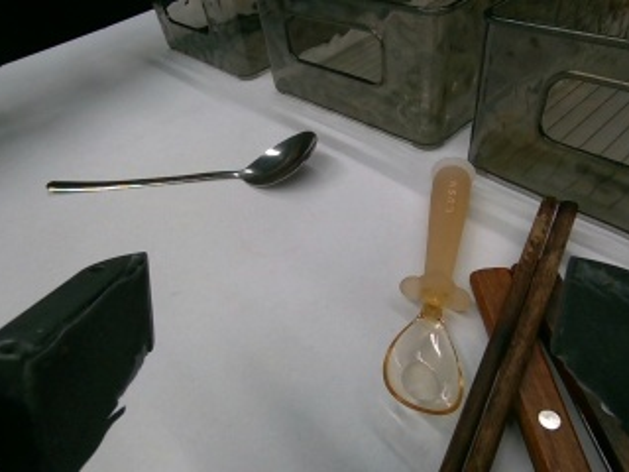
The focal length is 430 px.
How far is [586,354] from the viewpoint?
78mm

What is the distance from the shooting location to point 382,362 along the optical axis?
0.159 meters

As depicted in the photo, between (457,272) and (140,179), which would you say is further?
(140,179)

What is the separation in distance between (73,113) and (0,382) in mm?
374

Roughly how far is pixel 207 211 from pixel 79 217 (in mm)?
83

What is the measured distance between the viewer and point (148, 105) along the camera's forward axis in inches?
13.76

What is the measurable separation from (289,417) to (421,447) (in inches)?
1.77

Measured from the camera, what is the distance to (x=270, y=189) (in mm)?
244

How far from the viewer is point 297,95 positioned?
30.8 cm

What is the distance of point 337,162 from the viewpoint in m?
0.251

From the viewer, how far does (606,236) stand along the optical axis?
0.185 meters

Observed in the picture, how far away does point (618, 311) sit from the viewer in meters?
0.071

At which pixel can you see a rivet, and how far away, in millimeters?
(549, 419), 128 millimeters

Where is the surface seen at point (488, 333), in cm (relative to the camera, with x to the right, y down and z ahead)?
(6.4, 3.6, 15.7)

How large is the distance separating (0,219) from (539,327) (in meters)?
0.305

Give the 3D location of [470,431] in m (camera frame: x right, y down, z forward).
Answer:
(0.046, 0.058, 0.127)

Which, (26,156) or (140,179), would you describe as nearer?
(140,179)

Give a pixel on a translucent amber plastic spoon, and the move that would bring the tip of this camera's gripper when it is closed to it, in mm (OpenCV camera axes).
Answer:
(437, 286), offset (41, 13, 56)

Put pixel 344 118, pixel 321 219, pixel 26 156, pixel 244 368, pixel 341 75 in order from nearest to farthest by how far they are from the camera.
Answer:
pixel 244 368 < pixel 321 219 < pixel 341 75 < pixel 344 118 < pixel 26 156
